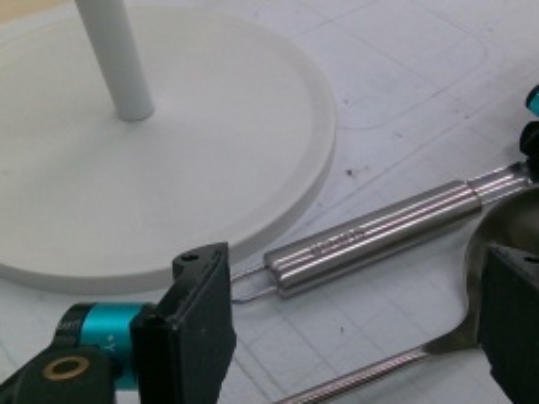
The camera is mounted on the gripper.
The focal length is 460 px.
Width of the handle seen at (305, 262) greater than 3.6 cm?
nope

